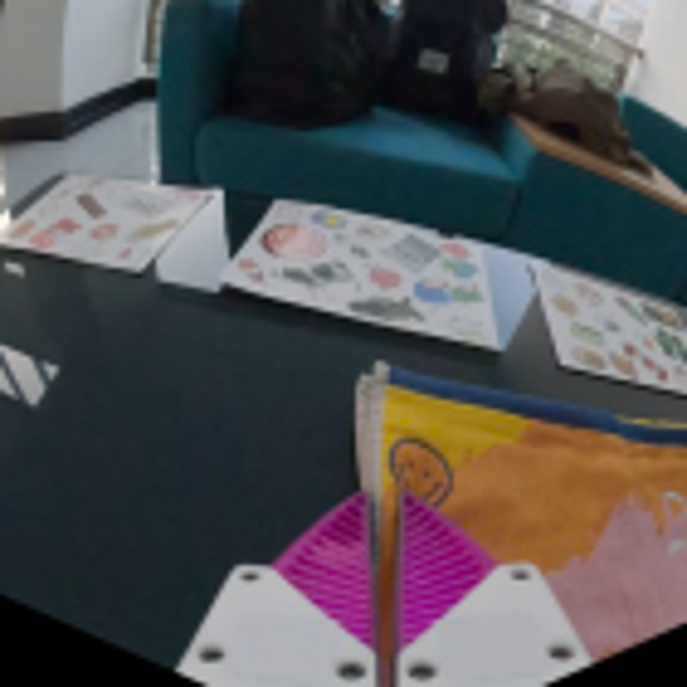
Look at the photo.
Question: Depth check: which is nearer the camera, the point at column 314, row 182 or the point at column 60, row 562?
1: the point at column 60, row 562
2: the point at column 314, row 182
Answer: 1

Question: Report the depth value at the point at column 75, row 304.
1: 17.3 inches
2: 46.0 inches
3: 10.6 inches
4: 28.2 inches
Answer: 3

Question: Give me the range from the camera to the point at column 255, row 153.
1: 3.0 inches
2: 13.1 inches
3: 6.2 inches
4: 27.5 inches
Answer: 4

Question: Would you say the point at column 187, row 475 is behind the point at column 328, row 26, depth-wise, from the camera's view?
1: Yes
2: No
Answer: 2

